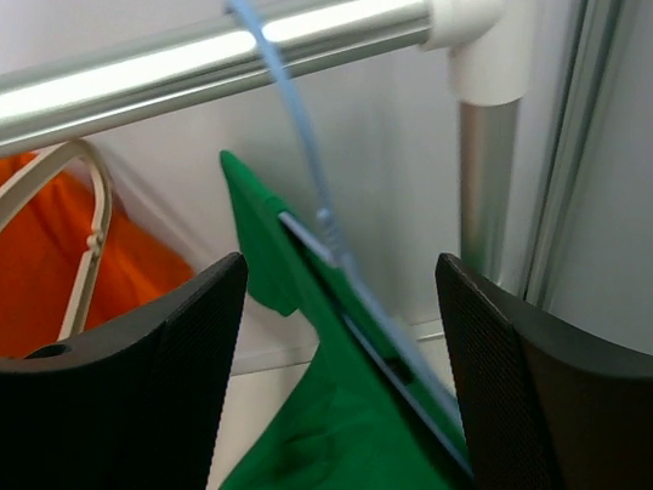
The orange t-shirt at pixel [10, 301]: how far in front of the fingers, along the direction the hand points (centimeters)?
6.0 cm forward.

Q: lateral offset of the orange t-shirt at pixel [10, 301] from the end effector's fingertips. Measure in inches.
8.5 in left, more or less.

